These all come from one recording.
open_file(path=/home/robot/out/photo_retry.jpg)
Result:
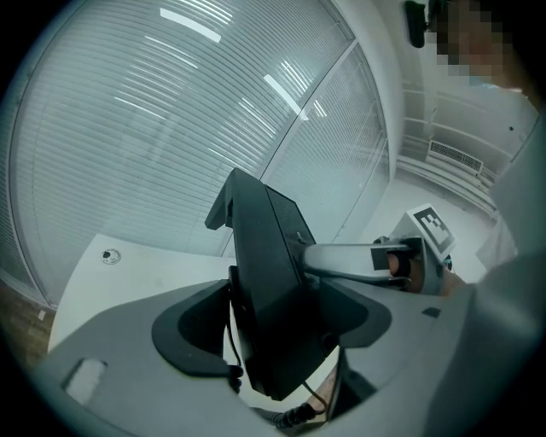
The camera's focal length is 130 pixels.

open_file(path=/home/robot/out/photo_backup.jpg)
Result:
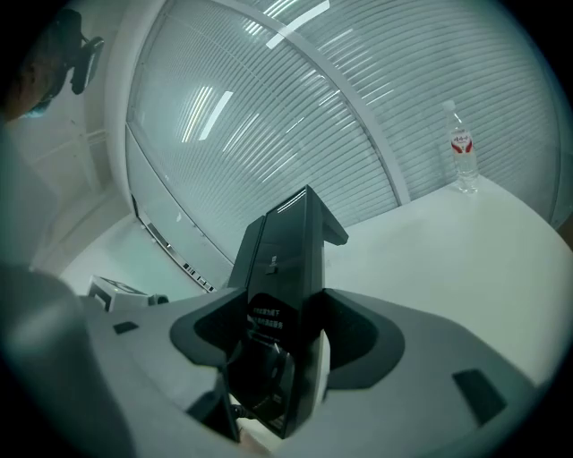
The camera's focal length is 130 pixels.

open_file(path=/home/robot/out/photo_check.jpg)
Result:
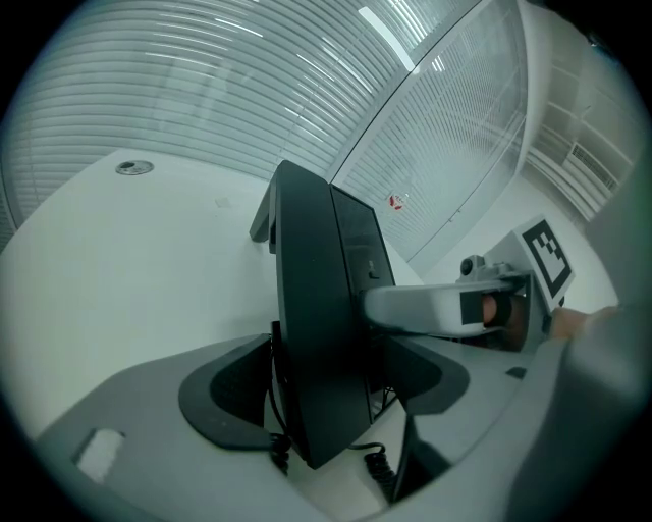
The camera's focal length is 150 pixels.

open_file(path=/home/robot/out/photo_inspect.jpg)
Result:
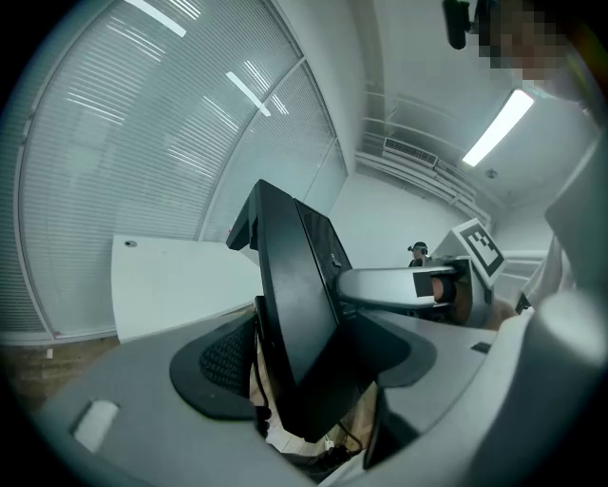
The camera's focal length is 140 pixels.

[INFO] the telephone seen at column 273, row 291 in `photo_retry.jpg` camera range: 9.4 cm
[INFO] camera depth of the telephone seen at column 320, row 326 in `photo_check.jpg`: 9.4 cm
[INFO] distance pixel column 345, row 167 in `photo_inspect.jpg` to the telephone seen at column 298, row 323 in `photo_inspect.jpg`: 290.9 cm
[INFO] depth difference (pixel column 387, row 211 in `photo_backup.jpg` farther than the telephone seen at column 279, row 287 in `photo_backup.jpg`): 30.1 cm
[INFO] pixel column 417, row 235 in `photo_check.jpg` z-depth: 98.1 cm
